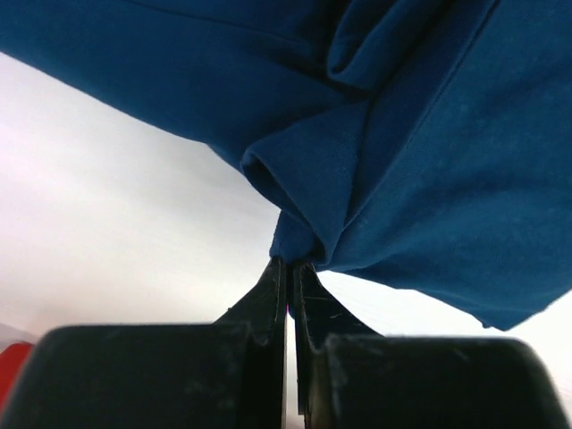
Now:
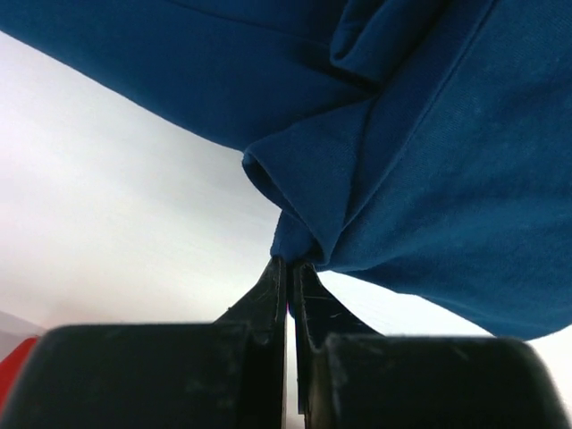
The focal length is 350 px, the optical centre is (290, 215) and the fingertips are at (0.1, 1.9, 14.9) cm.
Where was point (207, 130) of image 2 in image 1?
[195, 133]
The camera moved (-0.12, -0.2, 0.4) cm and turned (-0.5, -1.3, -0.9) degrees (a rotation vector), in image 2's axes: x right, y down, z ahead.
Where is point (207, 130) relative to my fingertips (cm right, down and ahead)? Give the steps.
Same point in image 1: (195, 133)
Lens distortion: small
Corrected for the turn = (195, 133) rotated by (0.5, 1.3, 0.9) degrees = (205, 129)
Shift in x = 205 - 207 = -2 px, too small to triangulate
Depth: about 15.9 cm
Right of the camera = (x - centre x) * depth / focal length = (207 - 290) * 15.9 / 350 = -3.8 cm
Down from the camera = (y - centre y) * depth / focal length = (130 - 215) * 15.9 / 350 = -3.9 cm
Offset = (right, down, depth) - fingertips = (-3.8, -3.9, 15.9) - (0.1, 1.9, 14.9) = (-3.9, -5.8, 1.0) cm
Between the fingers? no
